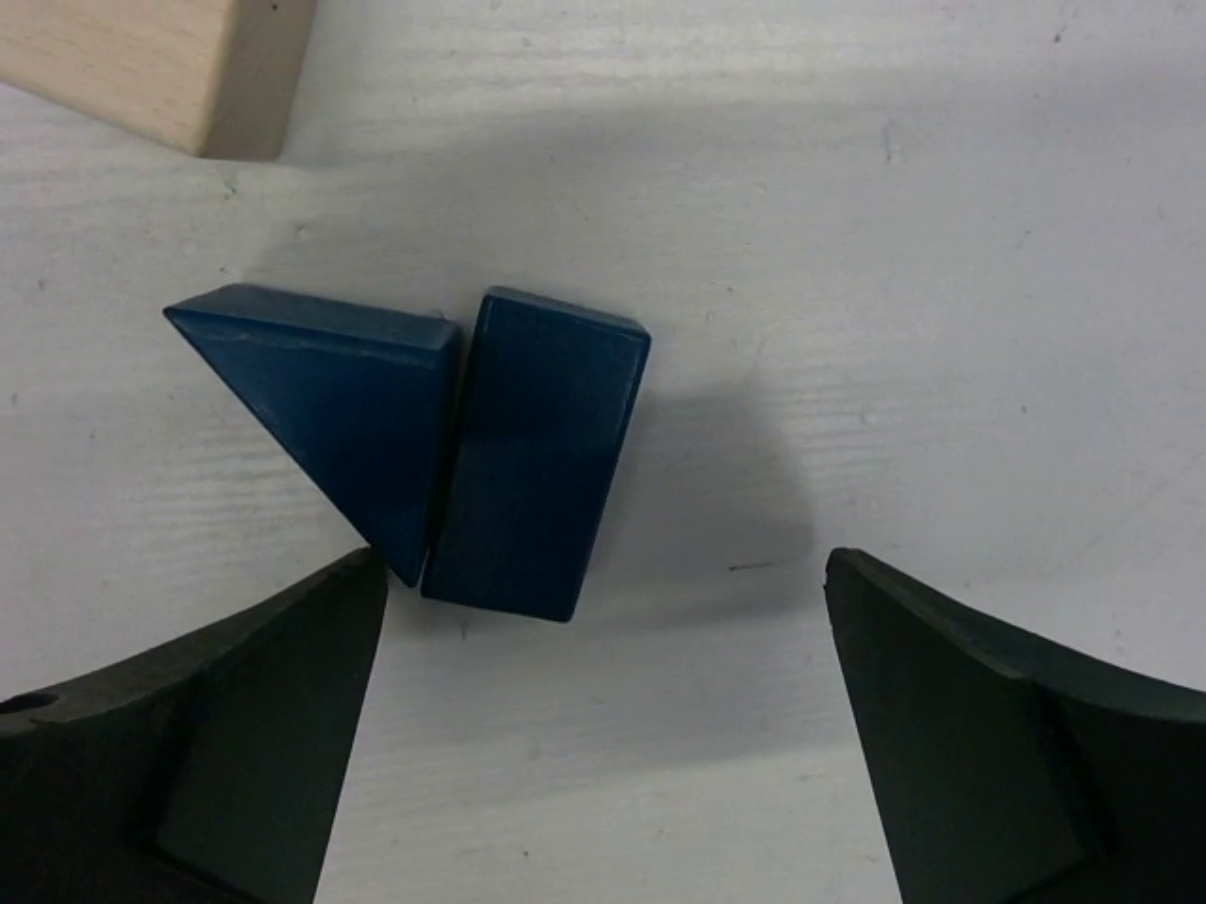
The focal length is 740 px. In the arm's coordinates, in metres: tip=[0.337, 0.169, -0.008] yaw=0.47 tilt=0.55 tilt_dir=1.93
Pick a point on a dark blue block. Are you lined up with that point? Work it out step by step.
Dark blue block: at (349, 385)
Going straight down, the gripper lands at: (609, 540)
Error right in the image ≈ -0.041 m
Error up in the image ≈ 0.041 m
Image right, in the arm's axes = (cos(yaw), sin(yaw)) = (cos(0.47), sin(0.47)) = (0.892, 0.453)
Image up, in the arm's axes = (-sin(yaw), cos(yaw)) = (-0.453, 0.892)
Move = error right * image right + error up * image up = -0.041 * (0.892, 0.453) + 0.041 * (-0.453, 0.892) = (-0.055, 0.018) m
New position = tip + move = (0.337, 0.169) + (-0.055, 0.018) = (0.282, 0.187) m
Distance to move = sqrt((-0.055)^2 + 0.018^2) = 0.058 m
Lined up (within 0.02 m)? 0.058 >= 0.02, so no
